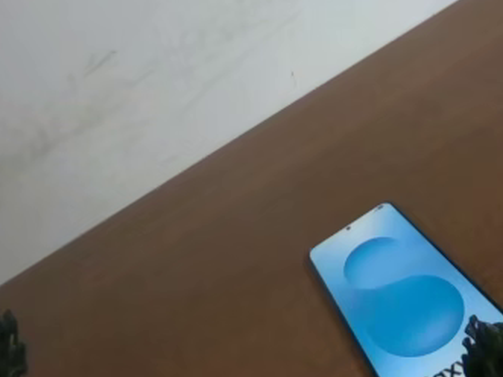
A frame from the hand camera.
The side of the gripper that the phone is on is the right.
The along-axis distance from the fingertips to the phone works out to 16.0 cm.
